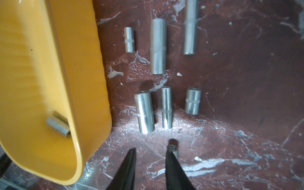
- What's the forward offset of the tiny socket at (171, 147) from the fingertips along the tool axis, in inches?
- Still 1.2 inches.
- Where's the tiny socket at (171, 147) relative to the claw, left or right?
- Confirmed: right.
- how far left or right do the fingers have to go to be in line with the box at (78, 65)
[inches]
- Probably 2.6 inches to the left.
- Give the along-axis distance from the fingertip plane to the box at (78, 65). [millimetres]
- 37 millimetres ahead.
